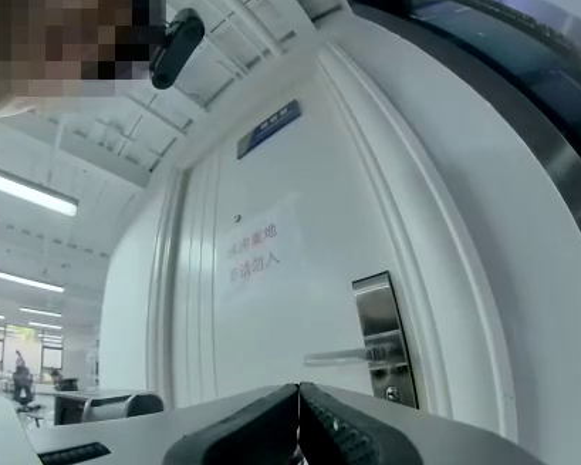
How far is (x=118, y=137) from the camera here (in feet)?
4.196

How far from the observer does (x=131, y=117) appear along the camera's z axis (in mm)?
1196

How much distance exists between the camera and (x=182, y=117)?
1279mm

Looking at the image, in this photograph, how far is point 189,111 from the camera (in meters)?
1.206

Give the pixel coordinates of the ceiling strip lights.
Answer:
(12, 185)

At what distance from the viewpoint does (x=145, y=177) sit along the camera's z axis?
59.68 inches

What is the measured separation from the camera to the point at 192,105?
3.871 ft

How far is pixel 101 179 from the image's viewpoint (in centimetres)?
145.3
